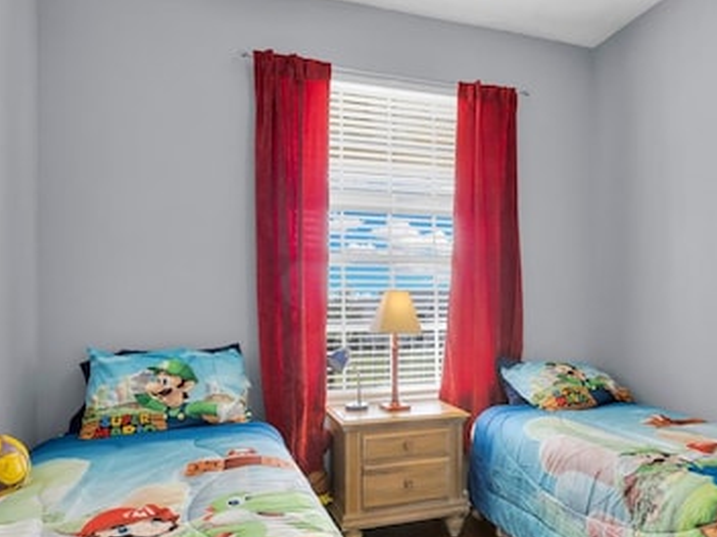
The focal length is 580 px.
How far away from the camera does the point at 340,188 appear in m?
3.28

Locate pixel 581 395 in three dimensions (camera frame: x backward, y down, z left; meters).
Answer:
(-2.90, 0.67, -1.18)

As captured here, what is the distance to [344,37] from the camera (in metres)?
3.30

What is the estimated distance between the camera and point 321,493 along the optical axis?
9.55 ft

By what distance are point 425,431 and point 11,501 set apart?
1669mm

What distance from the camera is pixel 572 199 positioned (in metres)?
3.58

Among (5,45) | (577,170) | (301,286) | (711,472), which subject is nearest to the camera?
(711,472)

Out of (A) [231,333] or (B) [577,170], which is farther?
(B) [577,170]

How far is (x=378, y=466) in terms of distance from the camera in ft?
8.94

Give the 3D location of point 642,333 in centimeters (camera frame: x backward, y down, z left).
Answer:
(-315, 38, -164)

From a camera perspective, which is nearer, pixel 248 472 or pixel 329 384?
pixel 248 472

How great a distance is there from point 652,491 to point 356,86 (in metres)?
2.53

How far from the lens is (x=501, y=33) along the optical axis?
11.6 feet

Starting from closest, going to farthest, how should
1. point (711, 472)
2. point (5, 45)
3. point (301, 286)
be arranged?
point (711, 472), point (5, 45), point (301, 286)

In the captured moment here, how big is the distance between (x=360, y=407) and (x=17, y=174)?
1.77 m

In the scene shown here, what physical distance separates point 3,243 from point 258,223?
3.41 ft

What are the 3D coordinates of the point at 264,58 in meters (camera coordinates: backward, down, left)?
(-3.12, -1.03, 0.44)

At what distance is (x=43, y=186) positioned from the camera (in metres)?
2.91

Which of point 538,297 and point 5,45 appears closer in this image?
point 5,45

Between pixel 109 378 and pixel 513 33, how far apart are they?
2.90m

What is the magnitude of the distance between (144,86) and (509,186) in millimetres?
1951

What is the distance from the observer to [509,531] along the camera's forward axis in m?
2.53

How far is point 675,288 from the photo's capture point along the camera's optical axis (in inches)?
115
